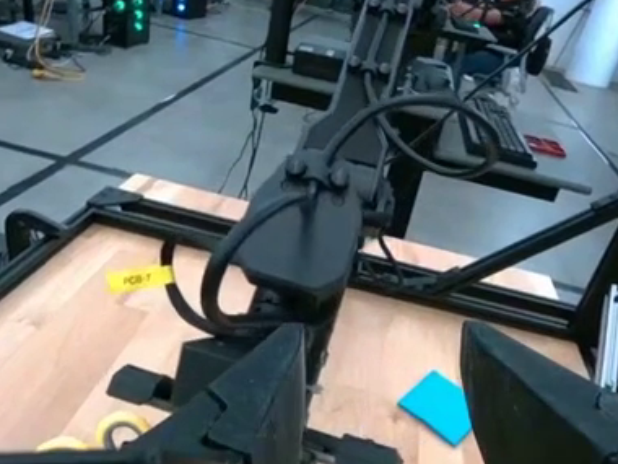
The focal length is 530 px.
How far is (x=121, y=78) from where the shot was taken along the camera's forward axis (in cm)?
408.8

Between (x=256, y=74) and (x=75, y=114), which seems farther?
(x=75, y=114)

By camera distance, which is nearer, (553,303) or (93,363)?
(93,363)

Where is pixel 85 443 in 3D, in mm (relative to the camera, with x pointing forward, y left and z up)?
(469, 198, -188)

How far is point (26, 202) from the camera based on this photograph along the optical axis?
2.414 meters

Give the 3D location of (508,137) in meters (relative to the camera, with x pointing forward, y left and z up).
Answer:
(1.226, -0.472, 0.222)

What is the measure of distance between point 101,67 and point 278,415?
465.4cm

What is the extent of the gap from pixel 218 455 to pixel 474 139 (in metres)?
1.210

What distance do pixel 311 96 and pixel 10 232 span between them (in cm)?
67.7

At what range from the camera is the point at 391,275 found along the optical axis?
2.509 feet

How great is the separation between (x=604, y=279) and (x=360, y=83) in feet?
1.625

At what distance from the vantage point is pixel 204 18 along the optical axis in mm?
6010

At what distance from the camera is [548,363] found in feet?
0.264

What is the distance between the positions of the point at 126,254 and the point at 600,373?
0.647 metres

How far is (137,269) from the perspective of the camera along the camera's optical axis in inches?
25.13

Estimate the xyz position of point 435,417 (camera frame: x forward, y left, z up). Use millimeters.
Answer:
(556, -137, -200)

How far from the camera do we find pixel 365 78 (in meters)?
0.387

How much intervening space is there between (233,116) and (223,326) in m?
3.683

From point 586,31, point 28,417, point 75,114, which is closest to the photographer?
point 28,417

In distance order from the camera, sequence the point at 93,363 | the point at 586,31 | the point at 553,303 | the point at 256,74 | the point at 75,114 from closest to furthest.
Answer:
the point at 93,363, the point at 553,303, the point at 256,74, the point at 75,114, the point at 586,31

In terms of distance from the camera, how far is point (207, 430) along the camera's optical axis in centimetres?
6.2

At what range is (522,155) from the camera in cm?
114.6

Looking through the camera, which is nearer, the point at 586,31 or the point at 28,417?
the point at 28,417
